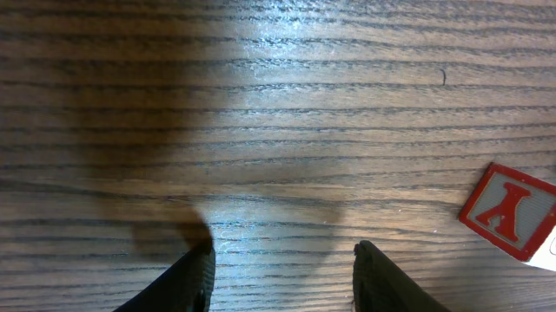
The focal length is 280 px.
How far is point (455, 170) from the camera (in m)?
0.11
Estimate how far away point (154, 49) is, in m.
0.07
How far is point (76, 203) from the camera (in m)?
0.08
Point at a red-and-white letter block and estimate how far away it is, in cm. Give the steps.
Location: (508, 212)
Opposite edges: (504, 251), (533, 177)
Apparent size = √((533 − 504)² + (251 − 177)²) = 79 px
Actual size ≈ 2.9 cm
Distance from the camera = focal length × actual size ÷ apparent size = 280 × 2.9 ÷ 79 = 10.3 cm
